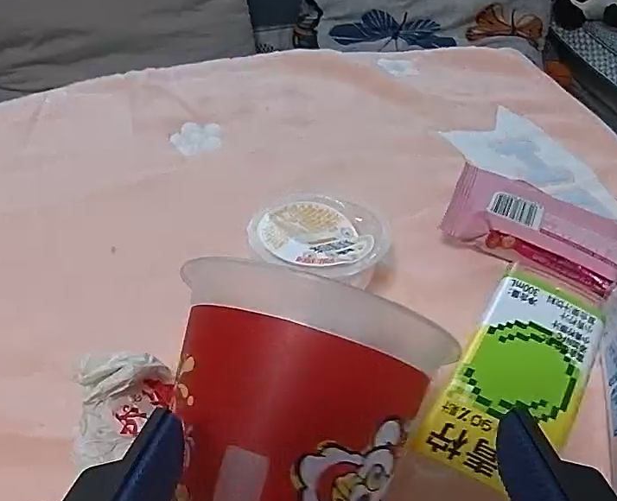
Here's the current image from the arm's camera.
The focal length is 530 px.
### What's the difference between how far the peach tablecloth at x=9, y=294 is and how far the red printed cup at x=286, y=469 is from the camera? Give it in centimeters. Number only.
15.0

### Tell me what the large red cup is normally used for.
It is normally used for holding food or drinks.

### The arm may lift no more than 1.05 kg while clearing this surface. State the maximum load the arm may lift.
1.05 kg

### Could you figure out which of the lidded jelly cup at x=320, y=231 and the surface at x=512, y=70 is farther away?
surface at x=512, y=70

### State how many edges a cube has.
A cube has twelve edges.

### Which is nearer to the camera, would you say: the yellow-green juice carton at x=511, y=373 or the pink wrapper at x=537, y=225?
yellow-green juice carton

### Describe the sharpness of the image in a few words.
Slightly soft and grainy

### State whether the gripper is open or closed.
The gripper is open, with its two dark fingers spread wide apart.

